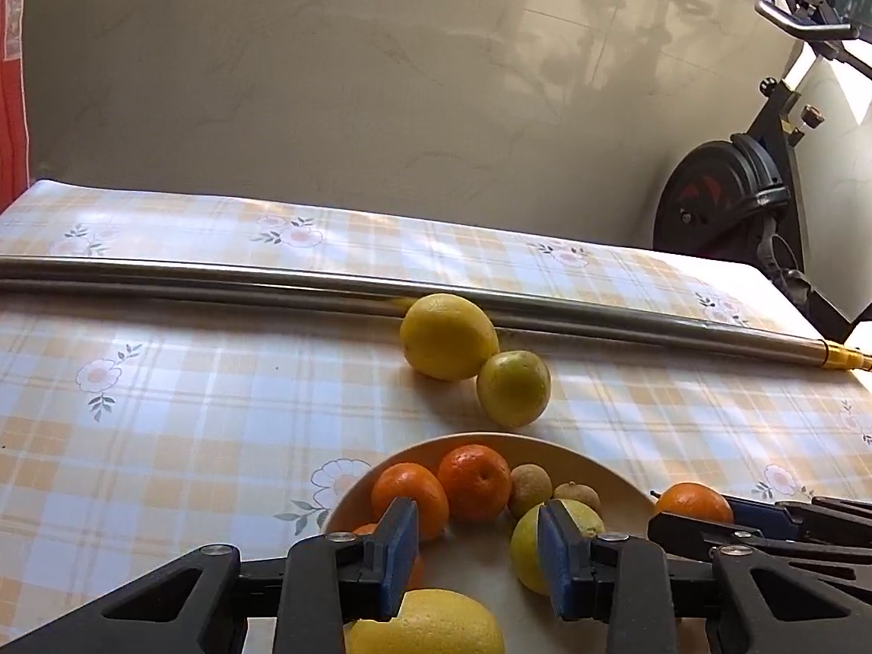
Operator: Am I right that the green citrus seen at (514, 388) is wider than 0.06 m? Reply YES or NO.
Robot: NO
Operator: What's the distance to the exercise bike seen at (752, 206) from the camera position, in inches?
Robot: 45.5 in
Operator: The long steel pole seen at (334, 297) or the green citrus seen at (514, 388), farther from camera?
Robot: the long steel pole
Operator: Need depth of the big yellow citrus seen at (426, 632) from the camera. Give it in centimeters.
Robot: 18.7 cm
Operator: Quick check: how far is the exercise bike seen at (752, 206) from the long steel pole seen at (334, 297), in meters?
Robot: 1.113 m
